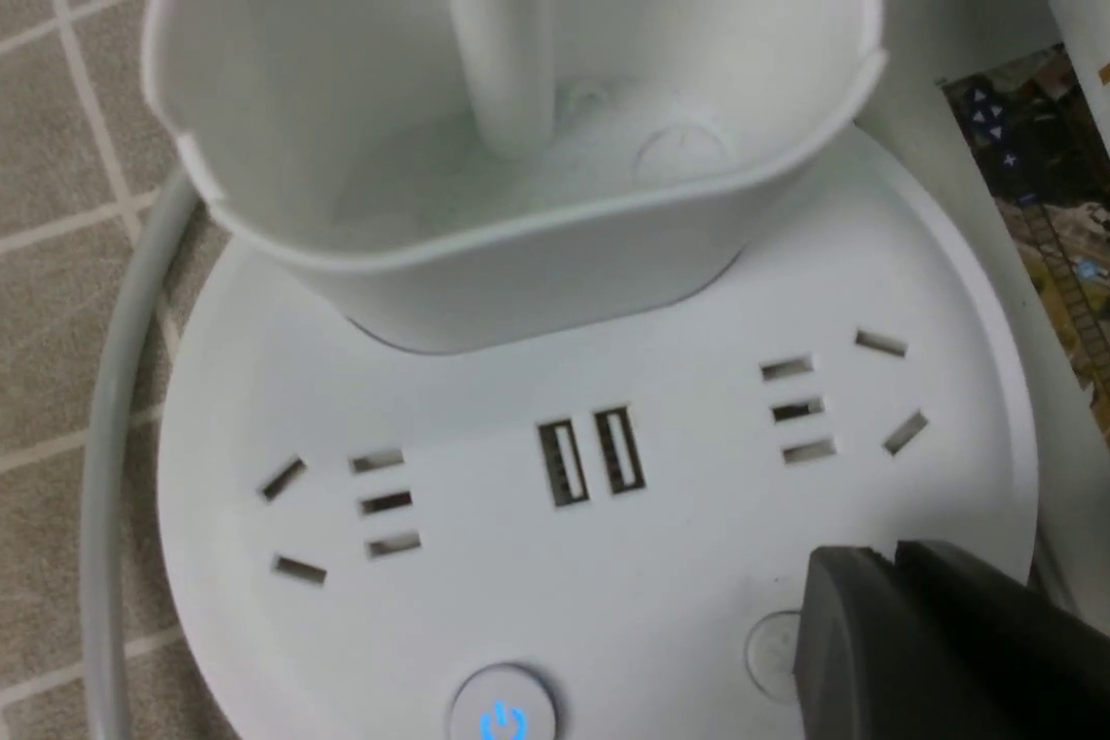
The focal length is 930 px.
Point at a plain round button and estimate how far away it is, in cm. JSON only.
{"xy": [769, 650], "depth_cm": 12.8}
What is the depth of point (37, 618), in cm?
16.4
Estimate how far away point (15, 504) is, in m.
0.166
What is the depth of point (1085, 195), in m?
0.157
